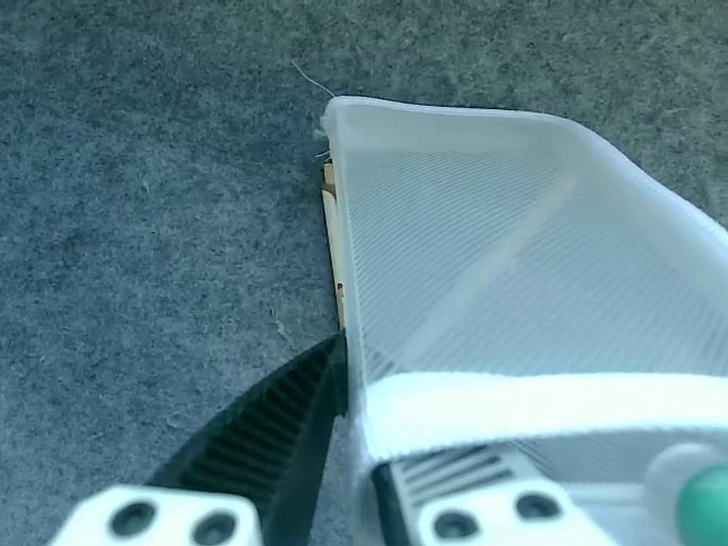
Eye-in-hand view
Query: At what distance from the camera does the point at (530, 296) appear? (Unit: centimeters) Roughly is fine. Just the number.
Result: 20
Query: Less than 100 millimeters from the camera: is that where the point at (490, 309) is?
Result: Nope.
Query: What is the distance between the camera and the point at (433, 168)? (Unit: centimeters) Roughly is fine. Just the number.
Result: 25
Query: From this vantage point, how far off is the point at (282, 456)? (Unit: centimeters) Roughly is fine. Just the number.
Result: 9
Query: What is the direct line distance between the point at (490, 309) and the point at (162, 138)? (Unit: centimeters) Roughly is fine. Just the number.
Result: 21
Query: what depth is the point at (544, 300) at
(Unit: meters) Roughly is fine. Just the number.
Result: 0.20
